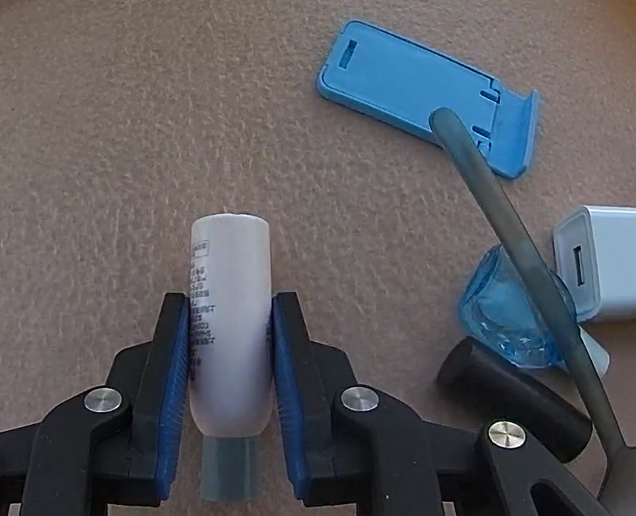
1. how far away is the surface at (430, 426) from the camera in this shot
Maybe 8.4 centimetres.
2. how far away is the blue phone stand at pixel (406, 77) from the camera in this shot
Maybe 15.5 centimetres.
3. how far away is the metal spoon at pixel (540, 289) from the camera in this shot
Maybe 12.6 centimetres.
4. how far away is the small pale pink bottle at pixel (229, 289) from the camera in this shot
Maybe 11.2 centimetres.
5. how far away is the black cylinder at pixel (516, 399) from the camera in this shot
Maybe 11.9 centimetres.
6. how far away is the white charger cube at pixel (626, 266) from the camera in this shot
Maybe 12.7 centimetres.
